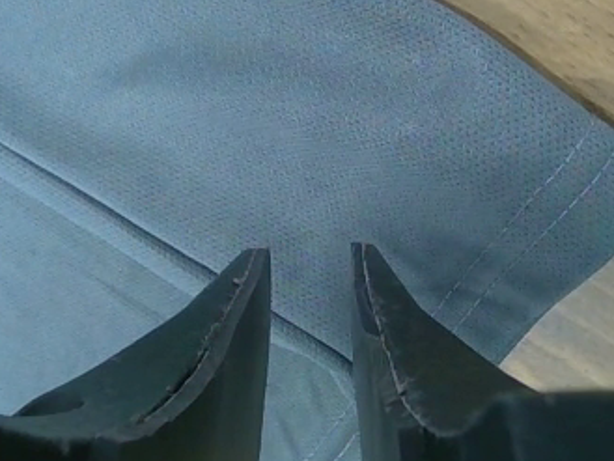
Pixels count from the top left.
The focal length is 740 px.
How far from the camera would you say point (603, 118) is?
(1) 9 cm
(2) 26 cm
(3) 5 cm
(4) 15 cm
4
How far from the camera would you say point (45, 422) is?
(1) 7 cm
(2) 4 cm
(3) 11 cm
1
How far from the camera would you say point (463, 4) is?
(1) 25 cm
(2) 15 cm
2
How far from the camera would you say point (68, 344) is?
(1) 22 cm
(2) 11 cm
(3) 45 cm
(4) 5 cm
1
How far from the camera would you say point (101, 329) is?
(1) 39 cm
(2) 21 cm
2
